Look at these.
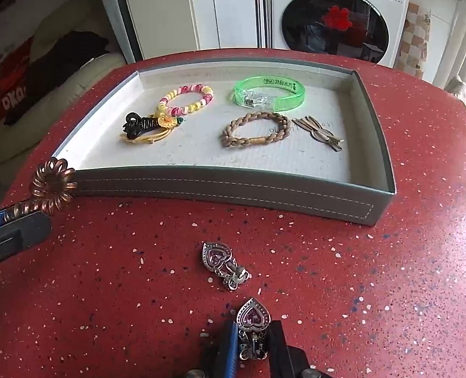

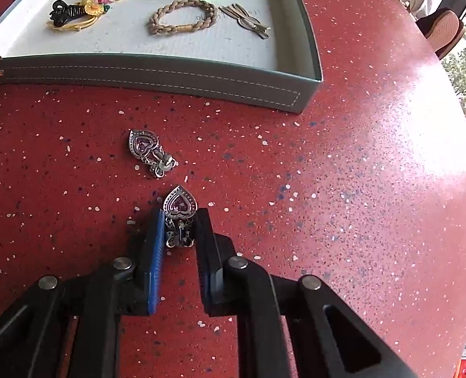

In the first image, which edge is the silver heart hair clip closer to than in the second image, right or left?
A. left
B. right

B

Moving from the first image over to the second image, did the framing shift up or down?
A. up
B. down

B

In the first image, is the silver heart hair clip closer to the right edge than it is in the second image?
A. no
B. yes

B

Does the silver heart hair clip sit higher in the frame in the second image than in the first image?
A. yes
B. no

A

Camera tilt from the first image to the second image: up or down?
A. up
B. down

B

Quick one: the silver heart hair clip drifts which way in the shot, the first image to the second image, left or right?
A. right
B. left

B

